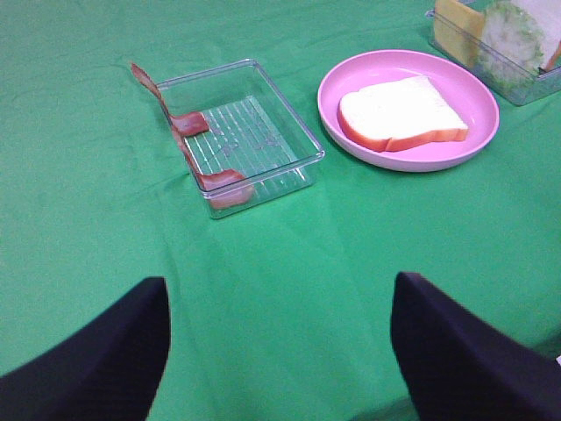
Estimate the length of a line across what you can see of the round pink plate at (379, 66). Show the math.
Actual span ≈ 20.8 cm
Edge pixels: (319, 110), (498, 110)
Apparent span = 498 - 319 = 179 px
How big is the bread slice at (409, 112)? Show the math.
Actual span ≈ 13.1 cm
Edge pixels: (340, 124), (448, 106)
Apparent span = √((448 - 340)² + (124 - 106)²) = 109 px
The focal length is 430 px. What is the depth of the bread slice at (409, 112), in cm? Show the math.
Distance = focal length × actual span / apparent span = 430 × 13.1 / 109 = 51.7 cm
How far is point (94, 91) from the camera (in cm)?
58.3
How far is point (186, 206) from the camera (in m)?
0.454
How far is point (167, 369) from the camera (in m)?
0.347
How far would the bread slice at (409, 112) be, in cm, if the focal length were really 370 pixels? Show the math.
Distance = focal length × actual span / apparent span = 370 × 13.1 / 109 = 44.5 cm
